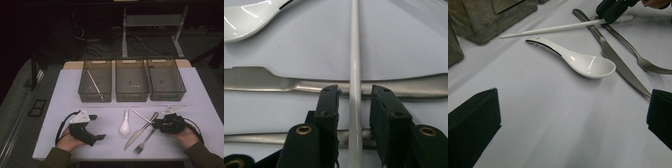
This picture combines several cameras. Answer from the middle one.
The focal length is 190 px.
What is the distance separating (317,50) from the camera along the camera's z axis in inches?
5.94

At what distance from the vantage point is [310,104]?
0.129m

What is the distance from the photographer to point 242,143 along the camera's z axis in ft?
0.404

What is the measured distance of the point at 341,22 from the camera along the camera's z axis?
161mm

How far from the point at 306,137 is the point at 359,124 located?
0.040 m

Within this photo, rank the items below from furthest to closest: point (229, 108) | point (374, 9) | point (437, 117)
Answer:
point (374, 9)
point (229, 108)
point (437, 117)

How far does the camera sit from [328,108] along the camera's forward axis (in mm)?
78

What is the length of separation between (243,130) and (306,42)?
81mm

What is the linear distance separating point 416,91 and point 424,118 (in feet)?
0.058

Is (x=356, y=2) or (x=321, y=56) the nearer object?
(x=321, y=56)

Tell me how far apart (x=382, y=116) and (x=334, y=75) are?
67 millimetres

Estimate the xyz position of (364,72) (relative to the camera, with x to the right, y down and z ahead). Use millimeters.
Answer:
(21, -8, 137)

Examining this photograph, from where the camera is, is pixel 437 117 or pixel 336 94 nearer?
pixel 336 94

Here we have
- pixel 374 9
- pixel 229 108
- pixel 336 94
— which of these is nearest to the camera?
pixel 336 94

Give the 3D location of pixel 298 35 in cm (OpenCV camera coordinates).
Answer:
(-3.2, -4.0, 16.0)

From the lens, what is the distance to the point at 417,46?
5.55 inches

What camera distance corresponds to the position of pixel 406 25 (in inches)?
5.95

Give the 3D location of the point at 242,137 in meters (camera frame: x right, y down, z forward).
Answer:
(-0.062, 0.035, 0.124)

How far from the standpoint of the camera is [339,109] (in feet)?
0.406

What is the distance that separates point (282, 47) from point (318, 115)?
10.1 cm

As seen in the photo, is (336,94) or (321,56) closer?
(336,94)

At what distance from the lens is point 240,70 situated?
0.484 ft

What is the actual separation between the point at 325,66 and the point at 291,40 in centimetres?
4.1
